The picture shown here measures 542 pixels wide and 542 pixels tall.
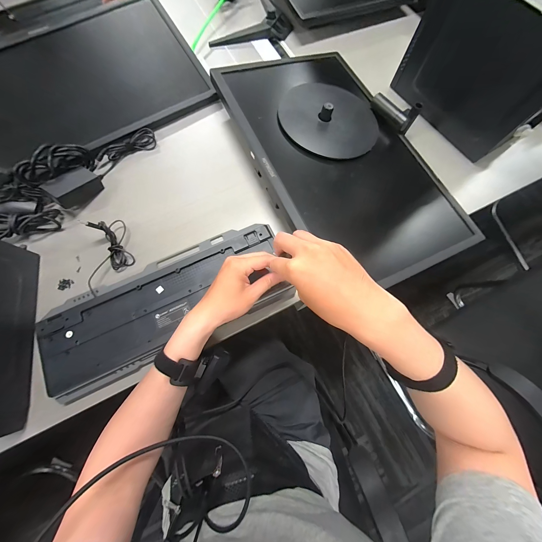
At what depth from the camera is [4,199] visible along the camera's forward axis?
435 mm

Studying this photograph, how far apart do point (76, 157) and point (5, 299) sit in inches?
11.98

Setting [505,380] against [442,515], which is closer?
[442,515]

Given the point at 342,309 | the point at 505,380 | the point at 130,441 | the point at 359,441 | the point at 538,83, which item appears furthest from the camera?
the point at 359,441

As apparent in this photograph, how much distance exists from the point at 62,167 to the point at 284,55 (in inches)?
22.93

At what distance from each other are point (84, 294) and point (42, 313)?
73 millimetres

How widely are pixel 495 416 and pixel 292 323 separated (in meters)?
0.90

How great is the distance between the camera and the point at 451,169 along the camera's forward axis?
0.50 metres

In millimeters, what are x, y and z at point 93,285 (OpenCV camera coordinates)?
(-321, 26, 415)

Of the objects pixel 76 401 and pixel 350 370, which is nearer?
pixel 76 401

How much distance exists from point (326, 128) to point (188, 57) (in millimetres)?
393

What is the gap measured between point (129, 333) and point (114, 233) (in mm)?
199

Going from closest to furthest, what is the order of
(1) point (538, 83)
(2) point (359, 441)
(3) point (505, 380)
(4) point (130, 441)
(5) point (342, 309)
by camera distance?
(5) point (342, 309), (4) point (130, 441), (1) point (538, 83), (3) point (505, 380), (2) point (359, 441)

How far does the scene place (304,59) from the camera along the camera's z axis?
1.929ft

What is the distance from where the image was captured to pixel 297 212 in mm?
401

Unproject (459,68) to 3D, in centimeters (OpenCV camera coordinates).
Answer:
(36.0, -38.6, 44.0)

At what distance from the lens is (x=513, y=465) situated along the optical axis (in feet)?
0.80

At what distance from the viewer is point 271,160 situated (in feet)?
1.41

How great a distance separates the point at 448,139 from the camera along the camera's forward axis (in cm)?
51.9

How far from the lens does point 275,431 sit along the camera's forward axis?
446mm

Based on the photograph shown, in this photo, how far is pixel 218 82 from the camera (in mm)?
485

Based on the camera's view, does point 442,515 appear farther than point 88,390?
No

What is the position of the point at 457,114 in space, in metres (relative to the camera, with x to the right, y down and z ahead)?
(0.389, -0.324, 0.479)
